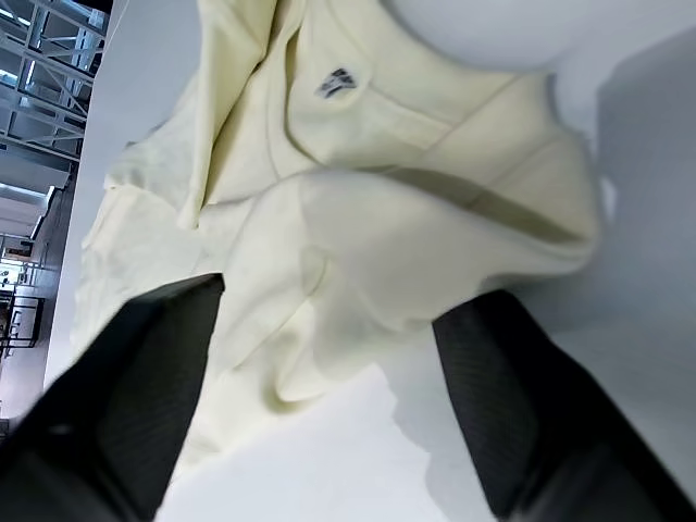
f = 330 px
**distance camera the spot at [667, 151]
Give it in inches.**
The spot at [667, 151] sits 2.8 inches from the camera.

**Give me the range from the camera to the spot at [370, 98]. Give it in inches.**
The camera is separated from the spot at [370, 98] by 4.3 inches.

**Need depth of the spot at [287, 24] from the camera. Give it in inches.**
As far as I can tell, the spot at [287, 24] is 6.1 inches from the camera.

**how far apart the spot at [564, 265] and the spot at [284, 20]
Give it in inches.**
The spot at [564, 265] and the spot at [284, 20] sit about 6.6 inches from each other.

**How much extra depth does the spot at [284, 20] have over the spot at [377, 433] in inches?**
How much farther the spot at [284, 20] is than the spot at [377, 433] from the camera: 1.8 inches.

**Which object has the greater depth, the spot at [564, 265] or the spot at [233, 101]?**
Ranking the spot at [564, 265] and the spot at [233, 101] by depth, the farther comes out as the spot at [233, 101].

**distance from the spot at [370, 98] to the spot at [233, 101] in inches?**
The distance separating the spot at [370, 98] and the spot at [233, 101] is roughly 4.0 inches.

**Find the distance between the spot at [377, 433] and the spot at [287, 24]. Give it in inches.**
The spot at [377, 433] and the spot at [287, 24] sit about 7.1 inches from each other.

